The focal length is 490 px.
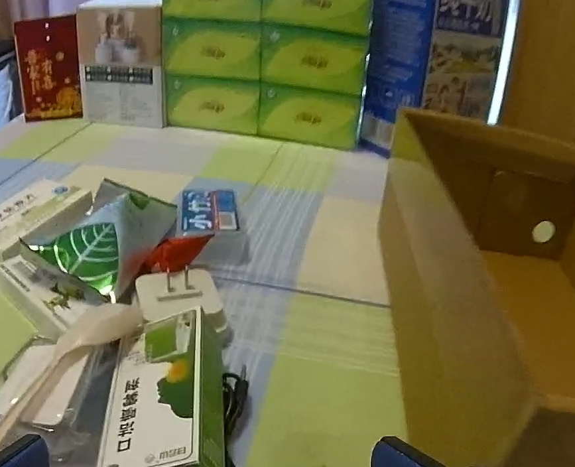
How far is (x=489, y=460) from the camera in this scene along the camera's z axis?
0.161 metres

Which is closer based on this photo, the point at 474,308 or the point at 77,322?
the point at 474,308

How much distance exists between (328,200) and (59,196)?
27.7 centimetres

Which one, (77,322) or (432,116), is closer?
(77,322)

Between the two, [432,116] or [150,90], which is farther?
[150,90]

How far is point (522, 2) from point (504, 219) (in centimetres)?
41.2

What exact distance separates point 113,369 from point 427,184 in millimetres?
220

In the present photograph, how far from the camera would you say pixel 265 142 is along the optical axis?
66.3 cm

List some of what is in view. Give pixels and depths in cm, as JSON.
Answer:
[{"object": "green-and-white medicine carton", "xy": [160, 412], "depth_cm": 22.4}, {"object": "open brown cardboard box", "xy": [542, 314], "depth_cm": 40.3}, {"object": "white plug adapter", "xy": [174, 294], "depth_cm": 32.7}]

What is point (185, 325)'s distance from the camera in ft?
0.914

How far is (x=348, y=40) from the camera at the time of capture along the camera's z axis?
0.585 metres

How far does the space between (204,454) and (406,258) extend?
20.2 centimetres

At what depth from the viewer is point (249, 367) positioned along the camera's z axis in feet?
1.037

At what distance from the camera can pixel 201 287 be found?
1.123ft

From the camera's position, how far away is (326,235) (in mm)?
472

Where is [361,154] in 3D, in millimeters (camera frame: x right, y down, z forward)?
(100, -107, 661)

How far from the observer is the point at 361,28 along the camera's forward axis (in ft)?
1.876

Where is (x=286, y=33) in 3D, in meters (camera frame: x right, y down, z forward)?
(0.006, -0.253, 0.592)
